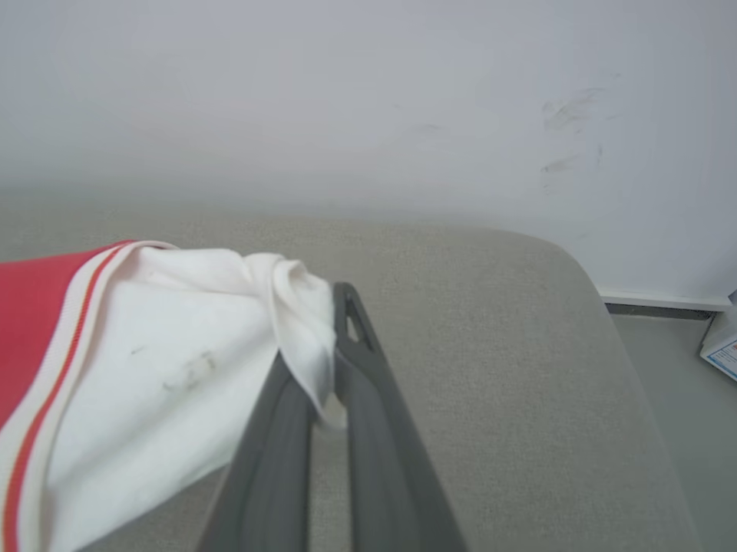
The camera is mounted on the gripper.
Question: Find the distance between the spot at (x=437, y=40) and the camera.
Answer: roughly 0.47 meters

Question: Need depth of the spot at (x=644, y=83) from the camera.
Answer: roughly 0.51 meters

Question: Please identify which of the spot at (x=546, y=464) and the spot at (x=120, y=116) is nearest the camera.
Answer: the spot at (x=546, y=464)

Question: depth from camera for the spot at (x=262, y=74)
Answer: roughly 0.49 meters

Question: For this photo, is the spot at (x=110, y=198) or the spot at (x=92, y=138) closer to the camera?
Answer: the spot at (x=92, y=138)

